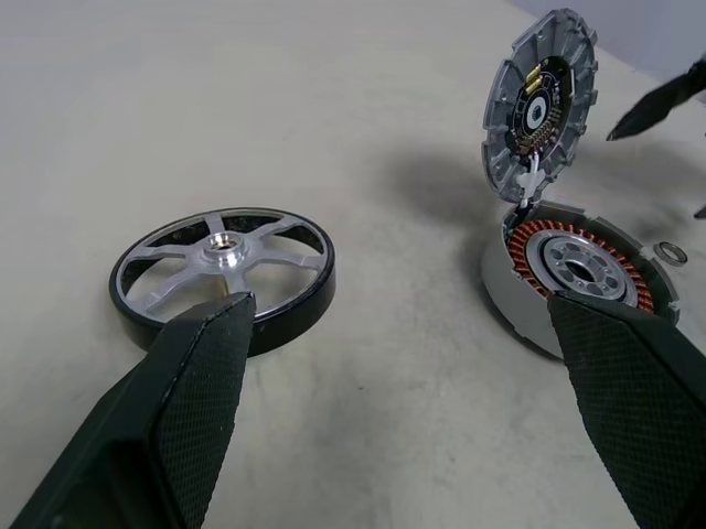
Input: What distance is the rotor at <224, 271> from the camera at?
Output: 14.6 cm.
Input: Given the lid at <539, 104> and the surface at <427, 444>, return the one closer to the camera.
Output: The surface at <427, 444>.
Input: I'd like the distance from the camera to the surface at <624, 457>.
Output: 7.4 cm.
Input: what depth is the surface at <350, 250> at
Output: 20.9 cm.
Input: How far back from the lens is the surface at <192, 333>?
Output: 7.4 cm.
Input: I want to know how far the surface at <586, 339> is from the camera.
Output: 8.7 cm.
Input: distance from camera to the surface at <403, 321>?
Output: 18.6 cm.
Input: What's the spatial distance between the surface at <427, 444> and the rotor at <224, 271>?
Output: 9.1 cm.
